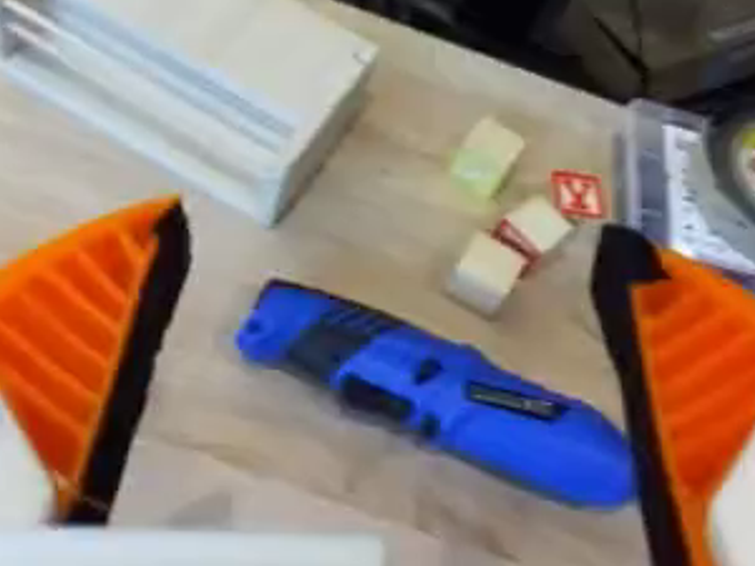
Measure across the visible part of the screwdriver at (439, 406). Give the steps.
Real span ≈ 4.9 cm
Opposite edges: (423, 442), (467, 346)
Apparent span = √((467 − 423)² + (442 − 346)²) = 106 px
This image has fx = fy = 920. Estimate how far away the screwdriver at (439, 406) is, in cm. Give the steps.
Distance = focal length × real span / apparent span = 920 × 4.9 / 106 = 42.5 cm
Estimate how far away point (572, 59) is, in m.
1.951
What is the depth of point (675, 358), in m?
0.161
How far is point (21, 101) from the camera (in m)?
0.507
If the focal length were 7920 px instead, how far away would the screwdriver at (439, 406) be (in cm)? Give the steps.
Distance = focal length × real span / apparent span = 7920 × 4.9 / 106 = 366.1 cm
